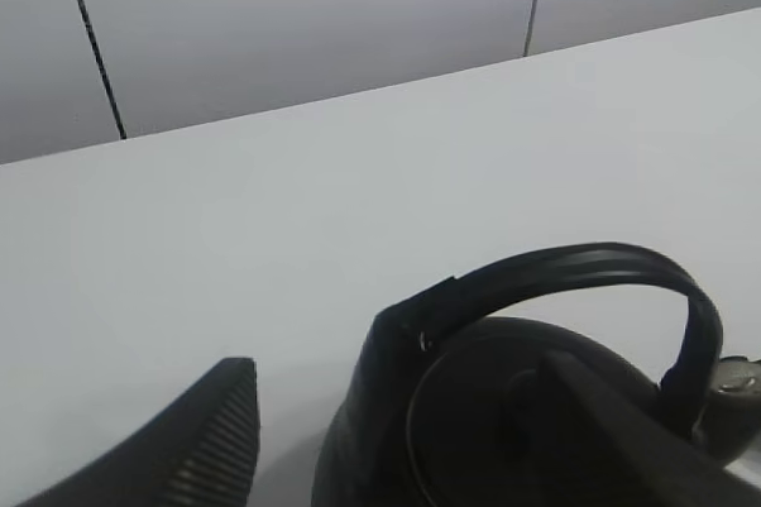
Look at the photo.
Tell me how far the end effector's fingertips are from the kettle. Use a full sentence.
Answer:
The straight-line distance between the gripper tips and the kettle is 7.6 cm.
